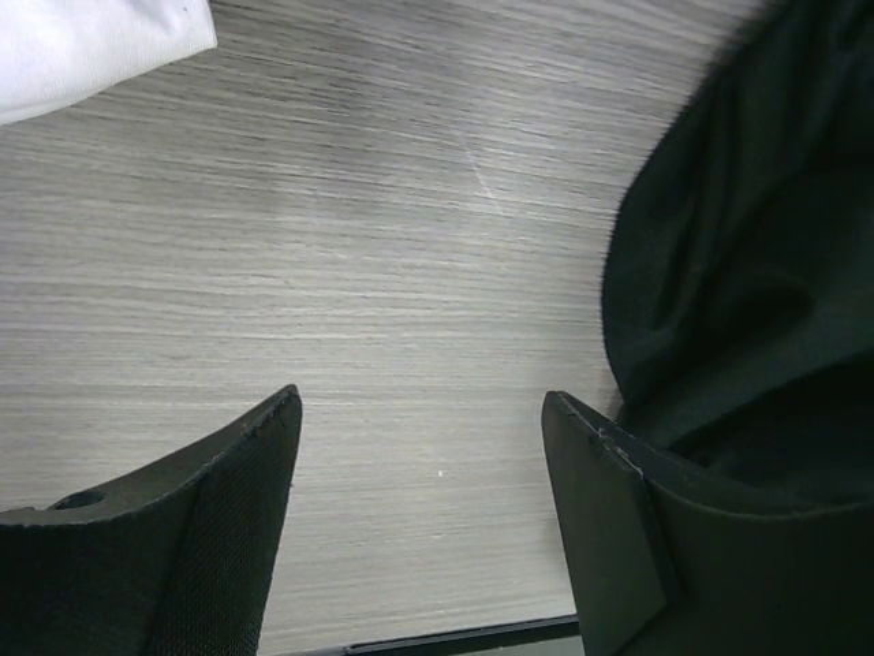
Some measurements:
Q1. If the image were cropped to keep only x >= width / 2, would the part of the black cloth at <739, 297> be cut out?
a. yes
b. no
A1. b

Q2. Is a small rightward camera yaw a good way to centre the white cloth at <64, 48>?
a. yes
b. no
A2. b

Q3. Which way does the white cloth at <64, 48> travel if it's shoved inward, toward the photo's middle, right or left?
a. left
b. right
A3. b

